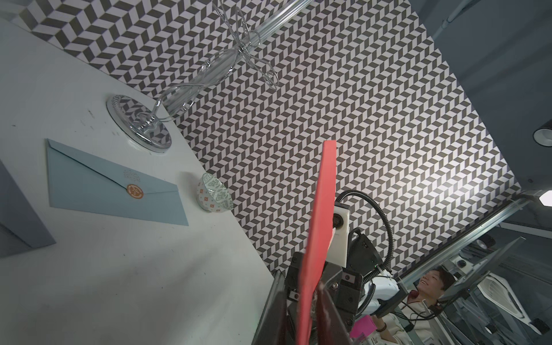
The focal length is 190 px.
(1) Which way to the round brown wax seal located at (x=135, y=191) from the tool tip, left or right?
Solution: left
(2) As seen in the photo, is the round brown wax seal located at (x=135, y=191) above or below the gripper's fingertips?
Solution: Above.
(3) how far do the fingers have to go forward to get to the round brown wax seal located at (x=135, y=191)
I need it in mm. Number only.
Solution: 261
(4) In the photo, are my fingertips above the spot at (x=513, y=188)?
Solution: No.
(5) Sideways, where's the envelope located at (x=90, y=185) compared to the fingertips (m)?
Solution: 0.317 left
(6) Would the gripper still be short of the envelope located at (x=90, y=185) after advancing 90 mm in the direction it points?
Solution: Yes.
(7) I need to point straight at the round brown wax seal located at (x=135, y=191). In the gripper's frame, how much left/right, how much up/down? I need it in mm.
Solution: 301 left, 87 down
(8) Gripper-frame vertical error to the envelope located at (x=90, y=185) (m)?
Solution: 0.048 down
